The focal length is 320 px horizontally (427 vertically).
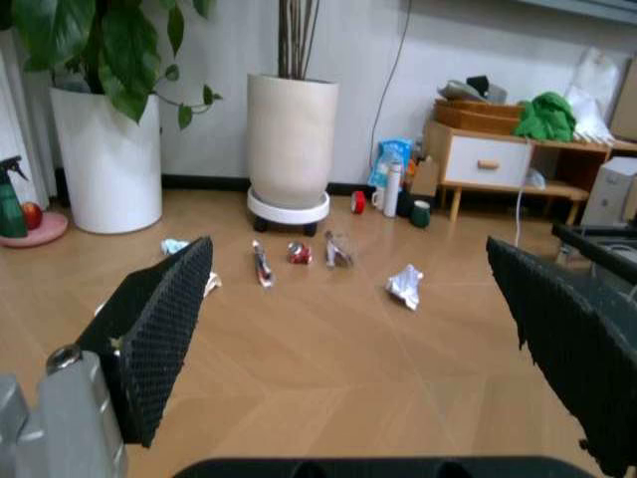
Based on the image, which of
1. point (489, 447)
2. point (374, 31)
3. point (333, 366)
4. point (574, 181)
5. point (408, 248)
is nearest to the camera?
point (489, 447)

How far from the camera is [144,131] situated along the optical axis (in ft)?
4.119

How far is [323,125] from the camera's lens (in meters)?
1.328

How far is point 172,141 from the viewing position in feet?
5.627

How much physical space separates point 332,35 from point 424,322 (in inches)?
49.69

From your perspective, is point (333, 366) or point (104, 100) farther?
point (104, 100)

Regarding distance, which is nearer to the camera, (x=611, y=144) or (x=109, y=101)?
(x=109, y=101)

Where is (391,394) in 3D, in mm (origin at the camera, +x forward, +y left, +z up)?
(792, -193, -291)

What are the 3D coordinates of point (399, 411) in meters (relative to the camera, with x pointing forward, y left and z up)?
(0.752, -0.202, -0.308)

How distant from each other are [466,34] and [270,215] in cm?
144.8

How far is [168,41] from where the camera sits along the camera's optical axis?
1.567 metres

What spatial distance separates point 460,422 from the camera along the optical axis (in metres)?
0.746

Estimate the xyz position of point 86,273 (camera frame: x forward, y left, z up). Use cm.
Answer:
(104.3, 75.8, -8.5)

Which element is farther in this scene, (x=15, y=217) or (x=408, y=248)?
(x=408, y=248)

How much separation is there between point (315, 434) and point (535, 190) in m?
1.783

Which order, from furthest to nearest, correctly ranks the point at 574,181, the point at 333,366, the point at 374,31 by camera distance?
1. the point at 574,181
2. the point at 374,31
3. the point at 333,366

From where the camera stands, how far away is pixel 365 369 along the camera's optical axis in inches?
33.45

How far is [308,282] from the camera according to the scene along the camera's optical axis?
115.2cm

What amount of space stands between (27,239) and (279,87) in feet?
3.271

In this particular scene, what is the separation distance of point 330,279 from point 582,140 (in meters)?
1.674

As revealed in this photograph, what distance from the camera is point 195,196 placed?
1686mm

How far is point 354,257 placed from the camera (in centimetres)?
135.0

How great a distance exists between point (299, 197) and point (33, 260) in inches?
37.66
